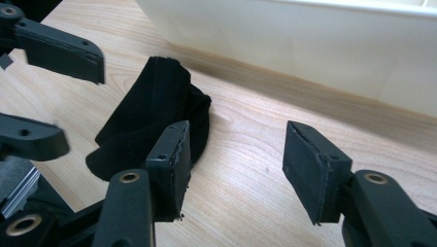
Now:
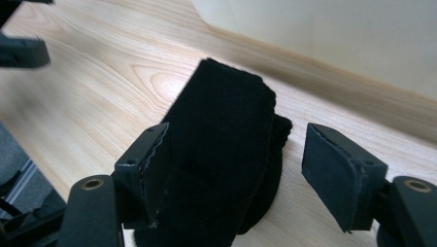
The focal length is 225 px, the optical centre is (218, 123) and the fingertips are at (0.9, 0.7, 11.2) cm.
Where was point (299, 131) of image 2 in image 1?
[226, 110]
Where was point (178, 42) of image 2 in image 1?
[146, 56]
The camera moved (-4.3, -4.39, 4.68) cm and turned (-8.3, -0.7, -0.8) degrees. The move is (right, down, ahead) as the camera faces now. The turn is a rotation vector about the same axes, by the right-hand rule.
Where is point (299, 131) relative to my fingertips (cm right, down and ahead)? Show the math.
Same point in image 1: (226, 110)
Lens distortion: small
Corrected for the turn = (226, 110) rotated by (8.3, 0.7, 0.8) degrees = (229, 77)
Disparity in x = 229 − 299 = -70 px
Pixels from centre = 229 − 218 = 11 px
Depth = (focal length × move right − pixels from centre × move ahead) ÷ disparity = (225 × (-4.3) − 11 × 4.68) ÷ (-70) = (-967.5 − 51.48) ÷ (-70) = -1018.98 ÷ (-70) = 14.6 cm
Right of the camera = (x − centre x) × depth ÷ focal length = (299 − 218) × 14.6 ÷ 225 = 5.3 cm
Down from the camera = (y − centre y) × depth ÷ focal length = (131 − 123) × 14.6 ÷ 225 = 0.5 cm
Offset = (right, down, depth) − fingertips = (5.3, 0.5, 14.6) − (0.9, 0.7, 11.2) = (4.4, -0.2, 3.4) cm
Between the fingers? no
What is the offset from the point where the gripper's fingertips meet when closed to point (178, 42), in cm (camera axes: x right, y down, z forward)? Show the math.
Same point in image 1: (146, 56)
Lens distortion: small
Corrected for the turn = (146, 56) rotated by (8.3, 0.7, 0.8) degrees = (146, 18)
Disparity in x = 146 − 178 = -32 px
Pixels from centre = 146 − 218 = -72 px
Depth = (focal length × move right − pixels from centre × move ahead) ÷ disparity = (225 × (-4.3) − (-72) × 4.68) ÷ (-32) = (-967.5 − (-336.96)) ÷ (-32) = -630.54 ÷ (-32) = 19.7 cm
Right of the camera = (x − centre x) × depth ÷ focal length = (178 − 218) × 19.7 ÷ 225 = -3.5 cm
Down from the camera = (y − centre y) × depth ÷ focal length = (42 − 123) × 19.7 ÷ 225 = -7.1 cm
Offset = (right, down, depth) − fingertips = (-3.5, -7.1, 19.7) − (0.9, 0.7, 11.2) = (-4.4, -7.8, 8.5) cm
Between the fingers? no
